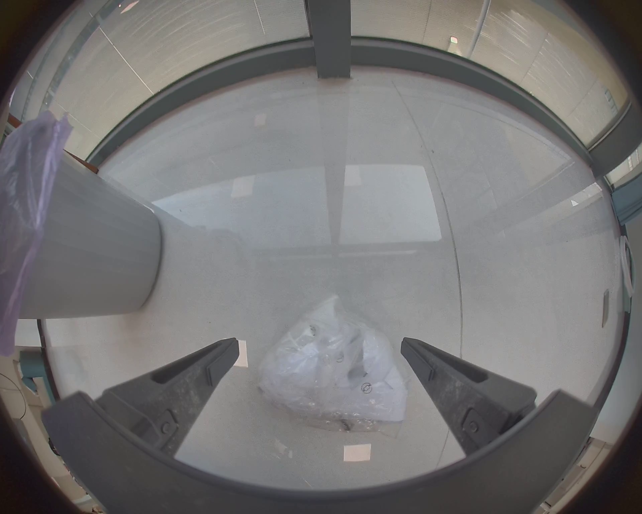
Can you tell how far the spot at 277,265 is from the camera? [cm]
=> 16.1 cm
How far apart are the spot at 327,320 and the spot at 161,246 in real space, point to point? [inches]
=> 9.1 in
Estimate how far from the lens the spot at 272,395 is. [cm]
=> 13.7 cm
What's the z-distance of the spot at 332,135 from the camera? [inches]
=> 7.2 in
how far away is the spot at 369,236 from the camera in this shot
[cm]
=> 15.7 cm
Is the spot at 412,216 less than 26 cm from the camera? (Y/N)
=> Y
